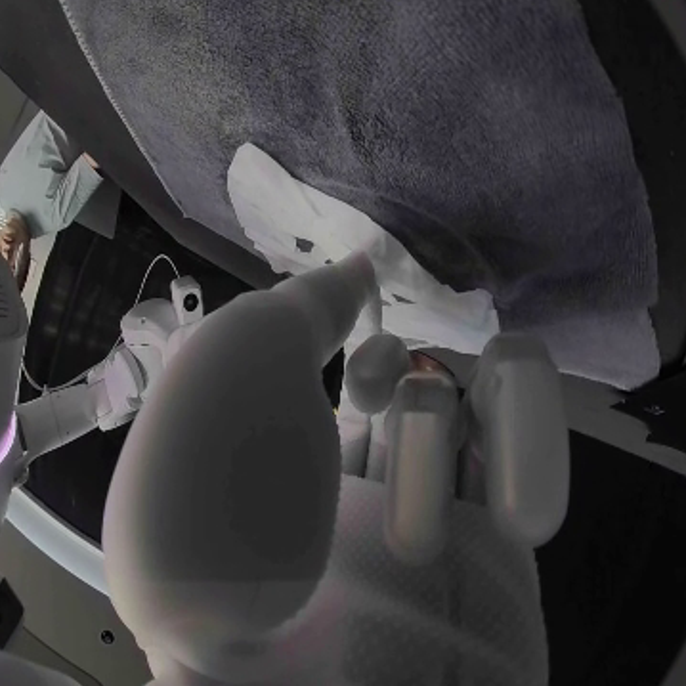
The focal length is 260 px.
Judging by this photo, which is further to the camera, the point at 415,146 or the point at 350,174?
the point at 350,174

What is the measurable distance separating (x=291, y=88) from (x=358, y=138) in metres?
0.026

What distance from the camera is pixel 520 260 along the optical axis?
8.3cm

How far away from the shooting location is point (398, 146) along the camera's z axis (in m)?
0.072

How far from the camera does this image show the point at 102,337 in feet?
3.374

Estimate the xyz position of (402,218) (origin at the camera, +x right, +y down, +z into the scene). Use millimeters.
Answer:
(26, -42, 104)

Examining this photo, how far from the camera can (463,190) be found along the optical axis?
72 mm

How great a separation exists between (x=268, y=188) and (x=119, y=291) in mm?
1478

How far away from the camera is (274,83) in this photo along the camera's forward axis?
66 millimetres

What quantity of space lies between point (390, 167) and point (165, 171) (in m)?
0.196

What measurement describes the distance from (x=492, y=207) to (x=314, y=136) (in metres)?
0.065

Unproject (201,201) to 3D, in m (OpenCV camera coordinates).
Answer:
(-0.128, -0.107, 0.202)

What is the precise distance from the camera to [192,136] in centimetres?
10.9

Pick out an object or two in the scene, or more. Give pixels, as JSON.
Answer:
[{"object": "sheet mask", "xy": [300, 218]}]

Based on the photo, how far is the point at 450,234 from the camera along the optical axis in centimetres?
9.4

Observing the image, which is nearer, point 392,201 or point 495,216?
point 495,216

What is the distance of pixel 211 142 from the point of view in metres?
0.110

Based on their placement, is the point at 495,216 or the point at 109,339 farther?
the point at 109,339
